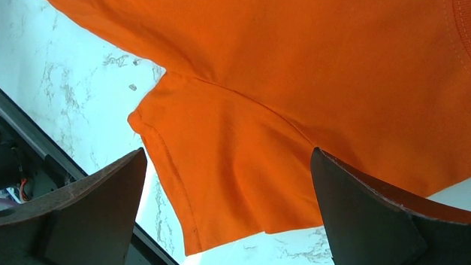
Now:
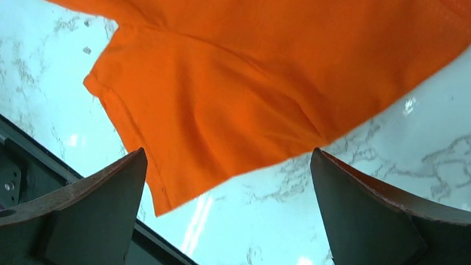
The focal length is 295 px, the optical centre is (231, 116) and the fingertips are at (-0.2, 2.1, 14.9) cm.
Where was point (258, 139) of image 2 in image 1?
[296, 201]
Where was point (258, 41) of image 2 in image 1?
[304, 107]
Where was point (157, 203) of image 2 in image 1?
[187, 243]
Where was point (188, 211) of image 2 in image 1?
[218, 256]
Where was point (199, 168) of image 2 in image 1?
[233, 217]
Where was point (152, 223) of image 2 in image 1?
[179, 260]
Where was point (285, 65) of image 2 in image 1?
[331, 134]
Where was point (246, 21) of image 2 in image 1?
[294, 87]
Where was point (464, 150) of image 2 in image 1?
out of view
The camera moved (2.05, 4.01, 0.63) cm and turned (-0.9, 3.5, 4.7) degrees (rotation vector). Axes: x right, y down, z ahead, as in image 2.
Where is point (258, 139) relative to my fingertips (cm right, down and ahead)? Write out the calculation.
In image 1: (296, 201)
Lens distortion: small
Without the rotation = (296, 201) rotated by (0.9, -3.5, -4.7) degrees = (284, 190)
Shift in y = 190 - 139 = 51 px
Pixels from centre = 190 - 116 = 74 px
Depth = (focal length * move down - pixels from centre * move ahead) / shift = (295 * 4.01 - 74 * 0.63) / 51 = (1182.95 - 46.62) / 51 = 1136.33 / 51 = 22.3 cm
Right of the camera = (x - centre x) * depth / focal length = (258 - 231) * 22.3 / 295 = 2.0 cm
Down from the camera = (y - centre y) * depth / focal length = (139 - 116) * 22.3 / 295 = 1.7 cm
From the fingertips = (right, down, depth) - fingertips = (2.0, 1.7, 22.3) - (-0.2, 2.1, 14.9) = (2.2, -0.4, 7.4) cm
Between the fingers? no
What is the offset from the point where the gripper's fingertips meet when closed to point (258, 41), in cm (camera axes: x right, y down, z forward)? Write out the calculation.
In image 1: (304, 107)
Lens distortion: small
Without the rotation = (304, 107) rotated by (0.9, -3.5, -4.7) degrees = (284, 97)
Shift in y = 97 - 41 = 56 px
Pixels from centre = 97 - 116 = -19 px
Depth = (focal length * move down - pixels from centre * move ahead) / shift = (295 * 4.01 - (-19) * 0.63) / 56 = (1182.95 - (-11.97)) / 56 = 1194.92 / 56 = 21.3 cm
Right of the camera = (x - centre x) * depth / focal length = (258 - 231) * 21.3 / 295 = 1.9 cm
Down from the camera = (y - centre y) * depth / focal length = (41 - 116) * 21.3 / 295 = -5.4 cm
From the fingertips = (right, down, depth) - fingertips = (1.9, -5.4, 21.3) - (-0.2, 2.1, 14.9) = (2.1, -7.5, 6.4) cm
Between the fingers? no
